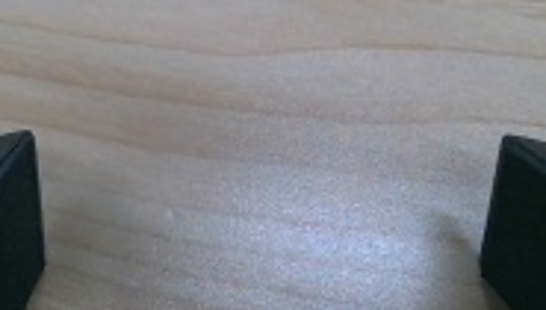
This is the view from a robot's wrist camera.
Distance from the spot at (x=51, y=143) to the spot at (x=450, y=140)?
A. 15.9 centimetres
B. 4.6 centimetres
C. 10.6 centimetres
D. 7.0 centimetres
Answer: D. 7.0 centimetres
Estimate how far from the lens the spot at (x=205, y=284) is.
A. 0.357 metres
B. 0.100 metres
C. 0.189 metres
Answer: B. 0.100 metres
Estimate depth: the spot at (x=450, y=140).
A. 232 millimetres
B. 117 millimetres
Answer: B. 117 millimetres
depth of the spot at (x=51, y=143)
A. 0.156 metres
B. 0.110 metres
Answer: B. 0.110 metres
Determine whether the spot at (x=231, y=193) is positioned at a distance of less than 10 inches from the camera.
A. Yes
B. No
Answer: A. Yes
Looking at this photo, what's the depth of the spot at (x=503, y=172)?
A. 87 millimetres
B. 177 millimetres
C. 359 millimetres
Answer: A. 87 millimetres
